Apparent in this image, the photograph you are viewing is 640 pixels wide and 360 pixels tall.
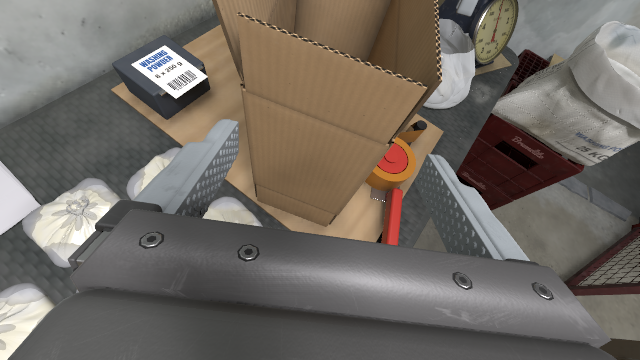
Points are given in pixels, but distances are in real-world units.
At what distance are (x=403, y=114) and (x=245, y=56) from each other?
13.2 cm

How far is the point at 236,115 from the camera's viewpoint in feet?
1.90

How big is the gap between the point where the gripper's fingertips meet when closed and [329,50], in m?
0.08

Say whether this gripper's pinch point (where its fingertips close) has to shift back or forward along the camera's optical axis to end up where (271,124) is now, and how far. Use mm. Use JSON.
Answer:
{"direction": "forward", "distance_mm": 125}

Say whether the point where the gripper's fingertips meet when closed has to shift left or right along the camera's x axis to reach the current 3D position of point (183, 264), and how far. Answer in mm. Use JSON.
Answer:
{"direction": "left", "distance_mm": 35}

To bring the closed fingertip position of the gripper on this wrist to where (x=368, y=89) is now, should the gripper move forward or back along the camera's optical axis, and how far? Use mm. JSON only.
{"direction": "forward", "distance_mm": 47}

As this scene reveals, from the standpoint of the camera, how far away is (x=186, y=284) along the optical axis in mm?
51

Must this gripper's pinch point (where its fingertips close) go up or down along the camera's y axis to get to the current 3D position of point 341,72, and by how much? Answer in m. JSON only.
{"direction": "up", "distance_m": 0.063}

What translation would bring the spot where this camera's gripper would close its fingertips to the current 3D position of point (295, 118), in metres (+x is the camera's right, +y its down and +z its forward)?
(-0.031, -0.044, 0.104)

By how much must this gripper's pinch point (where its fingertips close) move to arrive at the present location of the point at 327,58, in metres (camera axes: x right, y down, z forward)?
(-0.002, -0.070, 0.035)

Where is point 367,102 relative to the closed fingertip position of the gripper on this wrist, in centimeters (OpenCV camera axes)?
(3.0, -4.6, 5.8)

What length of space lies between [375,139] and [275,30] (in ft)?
0.40

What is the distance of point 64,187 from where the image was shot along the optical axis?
1.533ft

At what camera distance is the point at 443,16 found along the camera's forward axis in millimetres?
765

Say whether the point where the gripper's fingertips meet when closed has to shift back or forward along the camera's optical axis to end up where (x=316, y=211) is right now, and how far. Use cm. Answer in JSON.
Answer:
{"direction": "forward", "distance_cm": 30.0}

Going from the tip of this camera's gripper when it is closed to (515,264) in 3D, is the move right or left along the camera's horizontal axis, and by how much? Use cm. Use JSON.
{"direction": "right", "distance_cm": 4.5}

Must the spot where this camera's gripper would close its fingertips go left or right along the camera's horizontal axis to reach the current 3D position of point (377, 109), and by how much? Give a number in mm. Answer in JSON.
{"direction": "right", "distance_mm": 39}

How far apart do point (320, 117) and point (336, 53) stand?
0.227 ft

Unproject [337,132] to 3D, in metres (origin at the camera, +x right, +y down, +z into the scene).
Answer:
(0.017, -0.045, 0.253)

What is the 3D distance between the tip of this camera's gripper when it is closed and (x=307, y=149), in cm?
14.7
